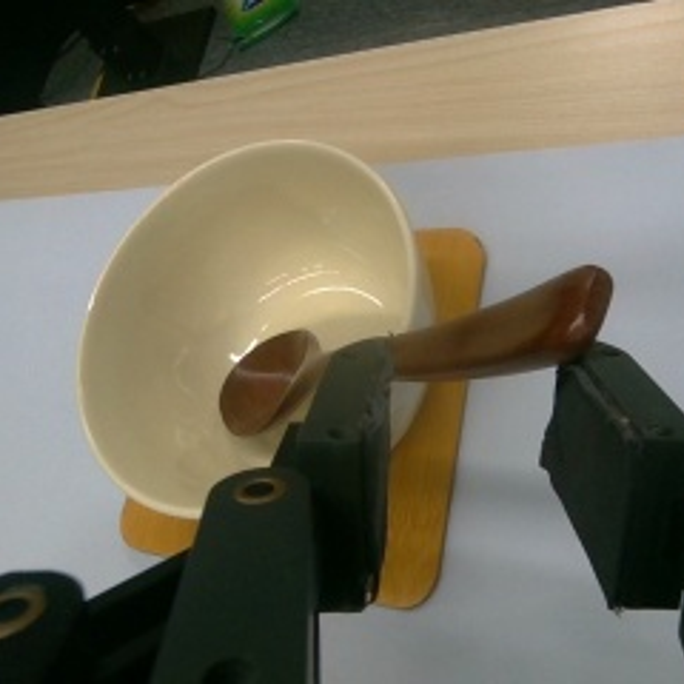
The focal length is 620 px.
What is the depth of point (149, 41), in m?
1.40
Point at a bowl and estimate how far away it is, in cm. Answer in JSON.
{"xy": [269, 249], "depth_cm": 23.1}
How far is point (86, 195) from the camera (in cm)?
34.7
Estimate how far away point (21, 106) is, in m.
1.32
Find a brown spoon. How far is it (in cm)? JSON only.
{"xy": [534, 332], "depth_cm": 9.2}
